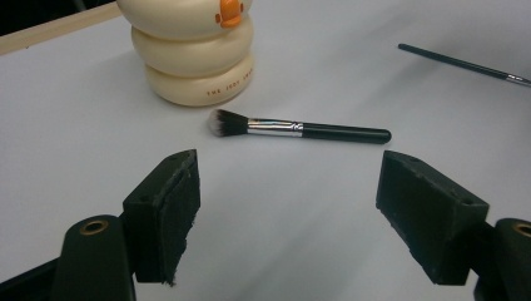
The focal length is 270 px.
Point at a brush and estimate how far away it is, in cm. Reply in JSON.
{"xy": [229, 123], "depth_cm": 22.4}
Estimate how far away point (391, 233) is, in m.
0.183
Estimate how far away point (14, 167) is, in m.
0.207
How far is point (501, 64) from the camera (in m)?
0.308
